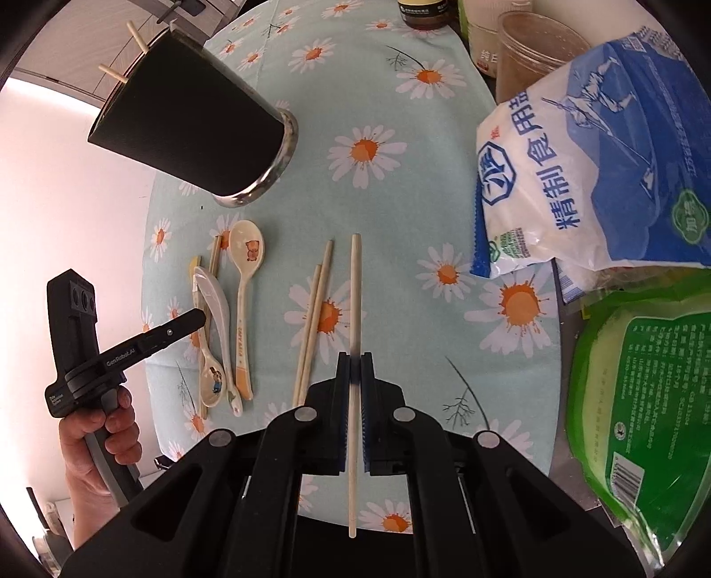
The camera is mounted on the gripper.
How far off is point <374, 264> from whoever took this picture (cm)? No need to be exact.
Roughly 19cm.
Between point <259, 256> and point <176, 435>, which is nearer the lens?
Point <259, 256>.
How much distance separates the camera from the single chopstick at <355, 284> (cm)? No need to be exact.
Roughly 13cm.
